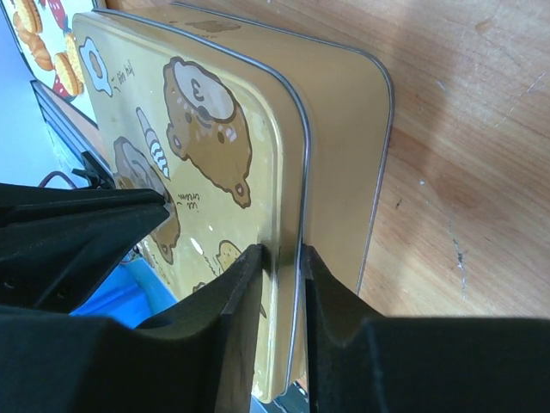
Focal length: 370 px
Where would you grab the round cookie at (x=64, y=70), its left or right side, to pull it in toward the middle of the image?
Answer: right
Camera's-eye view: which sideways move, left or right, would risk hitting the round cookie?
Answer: left
